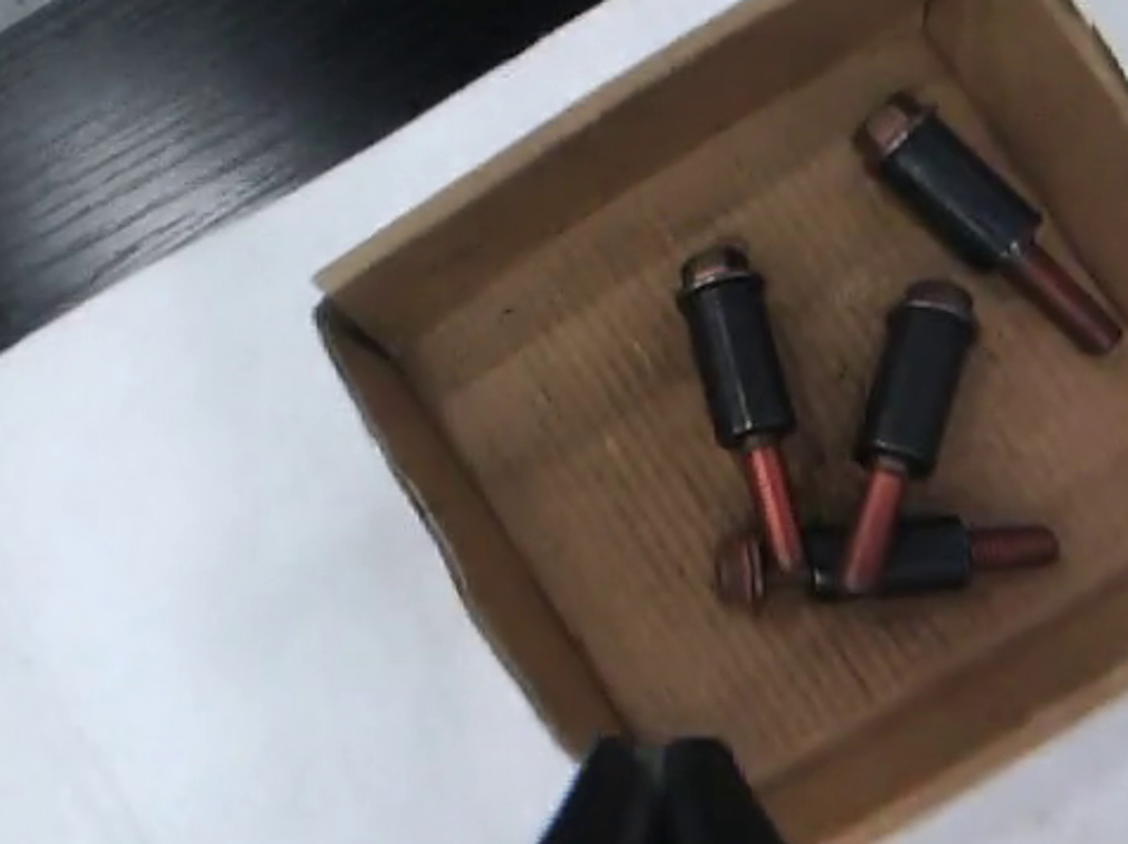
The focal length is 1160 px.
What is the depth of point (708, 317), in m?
0.25
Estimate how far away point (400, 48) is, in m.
0.27
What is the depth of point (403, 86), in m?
0.27
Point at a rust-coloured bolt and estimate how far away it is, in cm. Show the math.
Location: (966, 204)
Edge pixels: (874, 114), (1116, 344)
Apparent span = sqrt((1116 - 874)^2 + (344 - 114)^2) = 334 px
True span ≈ 7.2 cm
Distance = focal length * true span / apparent span = 1160 * 7.2 / 334 = 25.0 cm
